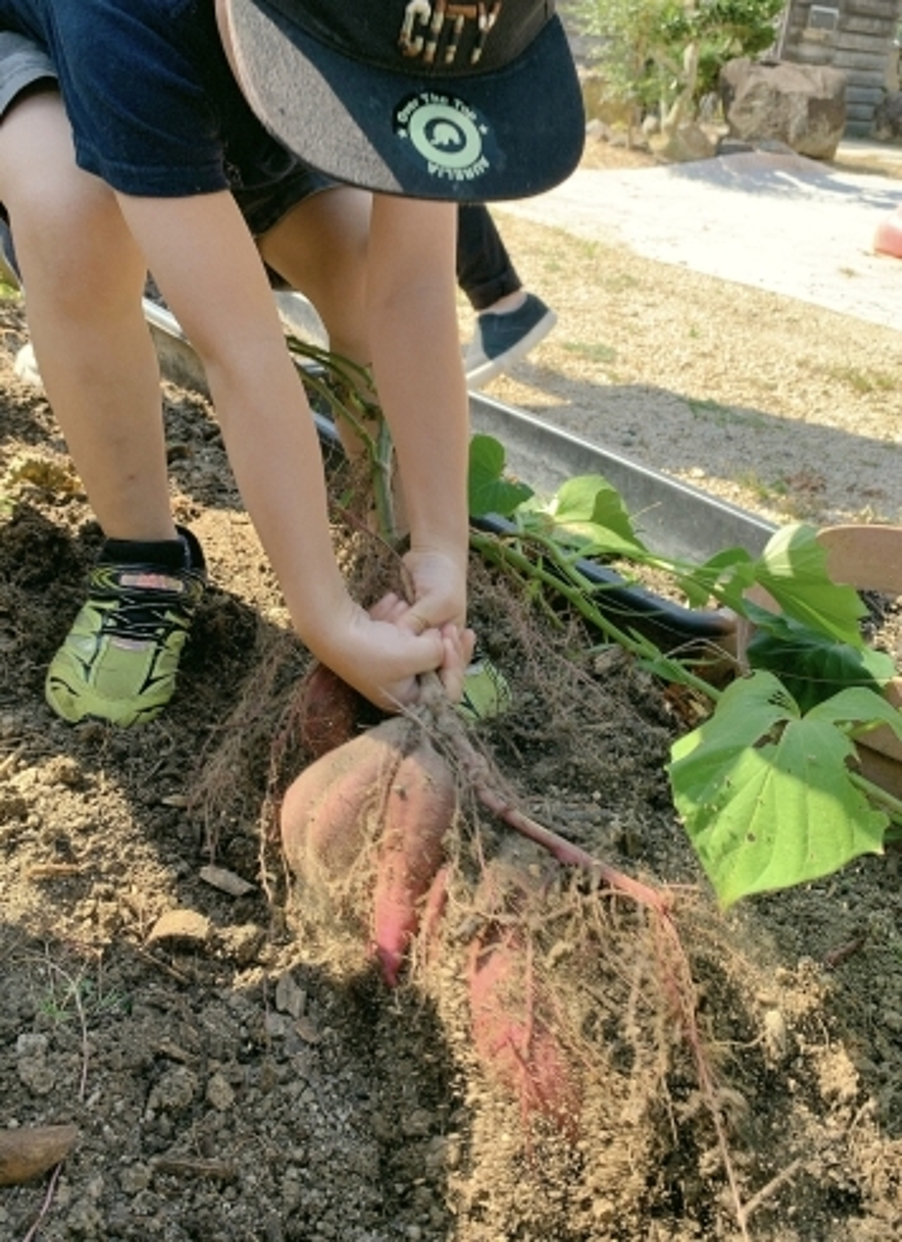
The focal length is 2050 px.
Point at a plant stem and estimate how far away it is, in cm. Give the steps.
Location: (584, 607)
Opposite edges: (472, 531), (718, 695)
Size in pixels = sqrt((718 - 472)**2 + (695 - 531)**2) = 296 px
Physical size ~ 20.1 cm
Distance from the camera = focal length * physical size / size in pixels = 2050 * 20.1 / 296 = 139.2 cm
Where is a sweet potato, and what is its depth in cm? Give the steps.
Location: (409, 852)
Opposite edges: (386, 982), (426, 738)
Size in pixels = sqrt((426 - 386)**2 + (982 - 738)**2) = 247 px
Physical size ~ 12.9 cm
Distance from the camera = focal length * physical size / size in pixels = 2050 * 12.9 / 247 = 107.1 cm
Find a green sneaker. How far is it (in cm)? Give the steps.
Location: (127, 632)
Opposite edges: (74, 723), (183, 528)
Size in pixels = sqrt((183 - 74)**2 + (723 - 528)**2) = 223 px
Physical size ~ 13.9 cm
Distance from the camera = focal length * physical size / size in pixels = 2050 * 13.9 / 223 = 127.8 cm
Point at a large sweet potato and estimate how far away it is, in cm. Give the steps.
Location: (381, 817)
Opposite edges: (371, 731), (386, 982)
Size in pixels = sqrt((386 - 371)**2 + (982 - 731)**2) = 251 px
Physical size ~ 13.3 cm
Distance from the camera = focal length * physical size / size in pixels = 2050 * 13.3 / 251 = 108.6 cm
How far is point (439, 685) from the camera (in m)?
1.14
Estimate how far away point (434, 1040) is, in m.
1.05
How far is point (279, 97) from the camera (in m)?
1.03
